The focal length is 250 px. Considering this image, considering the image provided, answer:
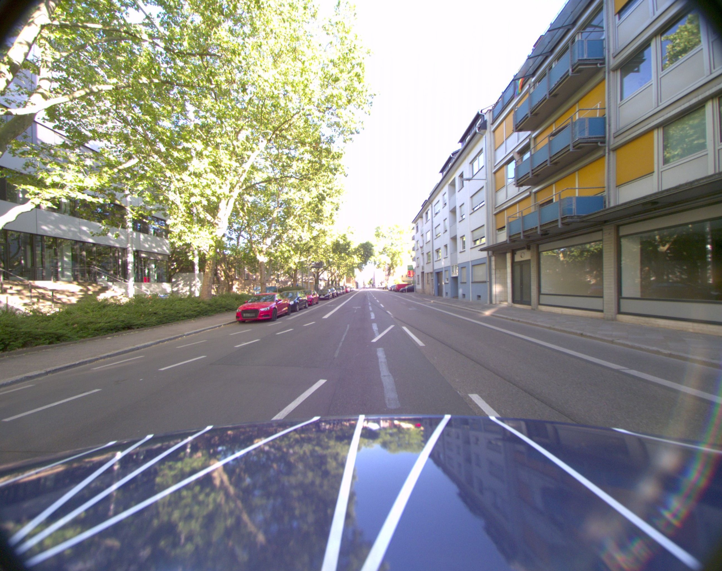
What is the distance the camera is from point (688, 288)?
41.6 ft

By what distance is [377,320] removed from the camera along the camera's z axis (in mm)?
12288

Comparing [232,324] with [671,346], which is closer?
[671,346]

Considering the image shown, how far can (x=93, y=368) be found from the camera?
241 inches

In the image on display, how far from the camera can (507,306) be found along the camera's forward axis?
15.9 meters

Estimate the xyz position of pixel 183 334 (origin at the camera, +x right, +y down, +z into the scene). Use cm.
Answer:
(-688, 178, 978)

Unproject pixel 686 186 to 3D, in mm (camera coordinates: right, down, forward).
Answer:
(8838, -2766, 6911)

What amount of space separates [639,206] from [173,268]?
51511 mm

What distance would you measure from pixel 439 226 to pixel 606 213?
74.1 ft

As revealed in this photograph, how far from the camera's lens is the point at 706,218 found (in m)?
6.50

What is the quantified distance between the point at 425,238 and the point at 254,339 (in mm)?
32377

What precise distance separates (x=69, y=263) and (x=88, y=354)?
19666 millimetres

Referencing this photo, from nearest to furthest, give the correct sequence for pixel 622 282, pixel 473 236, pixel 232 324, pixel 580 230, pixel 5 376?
pixel 5 376, pixel 622 282, pixel 580 230, pixel 232 324, pixel 473 236

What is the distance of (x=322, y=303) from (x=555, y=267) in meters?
19.4

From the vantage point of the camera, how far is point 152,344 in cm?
816

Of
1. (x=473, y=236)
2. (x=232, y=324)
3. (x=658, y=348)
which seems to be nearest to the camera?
(x=658, y=348)

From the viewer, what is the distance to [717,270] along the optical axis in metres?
14.6

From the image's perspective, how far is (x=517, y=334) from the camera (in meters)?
8.55

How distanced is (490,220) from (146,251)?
101 ft

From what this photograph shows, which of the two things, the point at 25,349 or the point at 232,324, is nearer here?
the point at 25,349

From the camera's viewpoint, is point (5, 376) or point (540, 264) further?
point (540, 264)

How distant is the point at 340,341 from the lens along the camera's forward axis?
786cm

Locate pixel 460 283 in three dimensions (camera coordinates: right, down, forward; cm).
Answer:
(903, -45, 2327)
